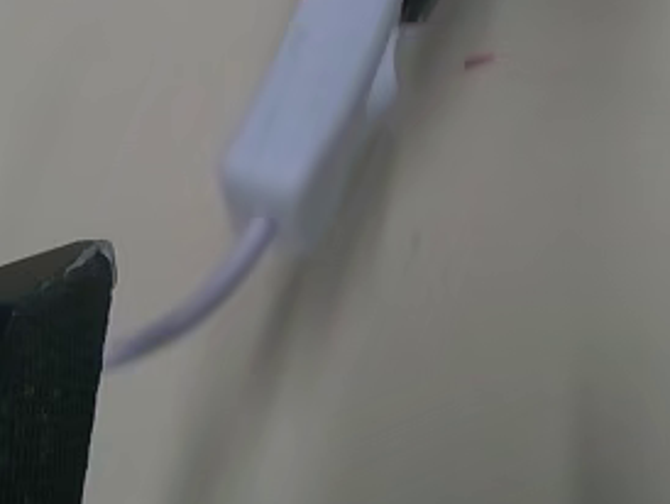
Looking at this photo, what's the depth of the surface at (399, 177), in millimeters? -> Depth: 205 mm.
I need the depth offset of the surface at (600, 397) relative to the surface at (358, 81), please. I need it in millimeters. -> The surface at (600, 397) is farther by 38 mm.
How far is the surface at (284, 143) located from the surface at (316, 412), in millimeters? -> The distance is about 71 mm.
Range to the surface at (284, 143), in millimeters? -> The camera is 132 mm from the surface at (284, 143).
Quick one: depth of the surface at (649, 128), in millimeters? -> Depth: 194 mm.
